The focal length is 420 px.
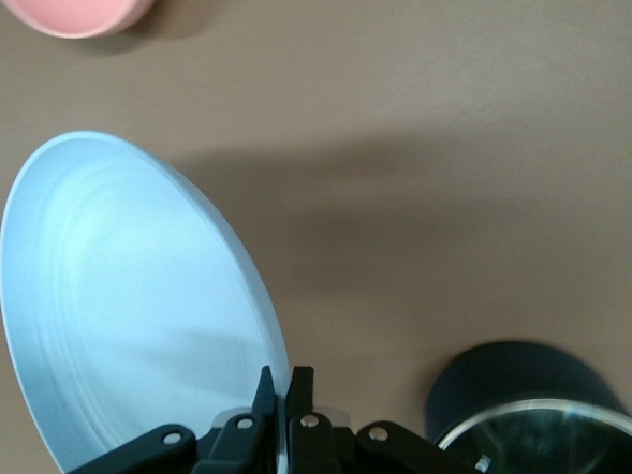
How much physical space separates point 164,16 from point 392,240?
266 millimetres

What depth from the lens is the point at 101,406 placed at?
0.234 m

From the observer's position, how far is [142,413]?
0.227m

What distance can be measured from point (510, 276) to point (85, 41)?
418 millimetres

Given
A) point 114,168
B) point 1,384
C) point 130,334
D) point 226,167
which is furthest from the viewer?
point 1,384

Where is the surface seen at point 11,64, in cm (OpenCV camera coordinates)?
(-28.5, -16.1, 38.5)

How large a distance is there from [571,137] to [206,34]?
0.295 m

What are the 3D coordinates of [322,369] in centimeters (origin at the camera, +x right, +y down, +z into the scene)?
(0.6, 12.8, 39.9)

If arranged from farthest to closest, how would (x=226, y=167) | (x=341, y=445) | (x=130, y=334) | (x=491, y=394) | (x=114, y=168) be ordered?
(x=226, y=167)
(x=491, y=394)
(x=130, y=334)
(x=114, y=168)
(x=341, y=445)

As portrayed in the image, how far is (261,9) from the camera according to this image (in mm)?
324

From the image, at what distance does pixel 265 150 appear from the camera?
0.354 meters

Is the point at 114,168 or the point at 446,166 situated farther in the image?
the point at 446,166

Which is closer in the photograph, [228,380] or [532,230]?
[228,380]

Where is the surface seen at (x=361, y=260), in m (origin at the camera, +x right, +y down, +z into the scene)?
(0.039, 0.020, 0.361)

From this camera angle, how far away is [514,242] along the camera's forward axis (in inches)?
13.03

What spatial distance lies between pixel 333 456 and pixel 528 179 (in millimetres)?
288

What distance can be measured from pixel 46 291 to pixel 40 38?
0.271 m

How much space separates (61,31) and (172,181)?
0.844 ft

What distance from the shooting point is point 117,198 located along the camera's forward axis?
20.0 cm

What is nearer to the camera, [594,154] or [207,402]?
[207,402]

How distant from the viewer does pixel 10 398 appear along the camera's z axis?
50.0 cm

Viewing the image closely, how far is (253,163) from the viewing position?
0.359m

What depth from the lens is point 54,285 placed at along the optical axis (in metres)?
0.231
